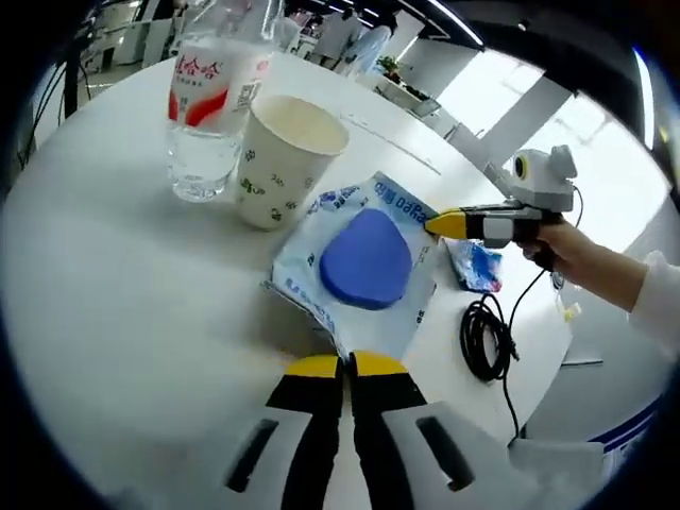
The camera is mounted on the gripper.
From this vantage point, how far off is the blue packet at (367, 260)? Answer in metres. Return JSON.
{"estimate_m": 0.175}

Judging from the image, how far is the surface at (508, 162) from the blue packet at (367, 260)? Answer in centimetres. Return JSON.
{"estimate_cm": 317.9}

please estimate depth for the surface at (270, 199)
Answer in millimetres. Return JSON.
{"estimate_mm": 127}

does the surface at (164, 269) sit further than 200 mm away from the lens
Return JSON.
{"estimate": false}

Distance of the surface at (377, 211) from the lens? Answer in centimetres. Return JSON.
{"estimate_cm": 22.4}

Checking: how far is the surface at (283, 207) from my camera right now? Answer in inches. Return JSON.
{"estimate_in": 5.4}

